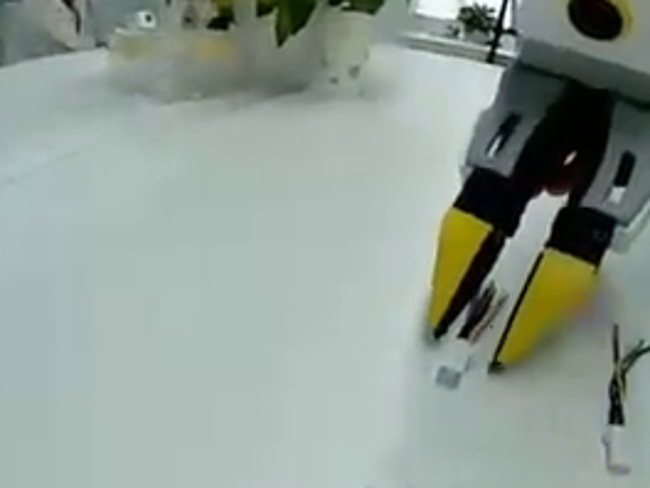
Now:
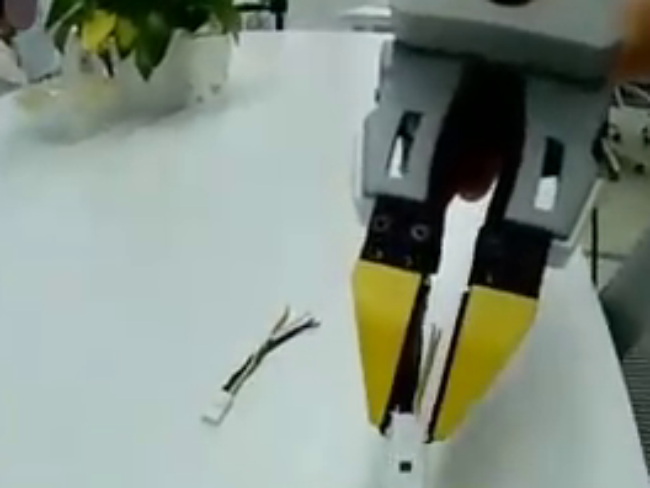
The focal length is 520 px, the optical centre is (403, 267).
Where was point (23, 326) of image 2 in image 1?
[217, 310]
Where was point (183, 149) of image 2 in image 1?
[339, 126]
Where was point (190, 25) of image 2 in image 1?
out of view
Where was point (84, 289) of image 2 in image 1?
[304, 268]
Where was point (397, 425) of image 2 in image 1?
moved
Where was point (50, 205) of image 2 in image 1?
[188, 158]
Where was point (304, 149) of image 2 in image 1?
hidden
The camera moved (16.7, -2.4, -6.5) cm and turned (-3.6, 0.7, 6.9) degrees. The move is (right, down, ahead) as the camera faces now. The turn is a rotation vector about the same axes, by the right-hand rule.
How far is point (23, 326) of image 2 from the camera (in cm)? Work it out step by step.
In image 1: (217, 310)
Lens distortion: too large to triangulate
Depth: about 26.5 cm
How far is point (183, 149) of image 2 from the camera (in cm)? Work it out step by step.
In image 1: (339, 126)
Lens distortion: too large to triangulate
Depth: about 55.0 cm
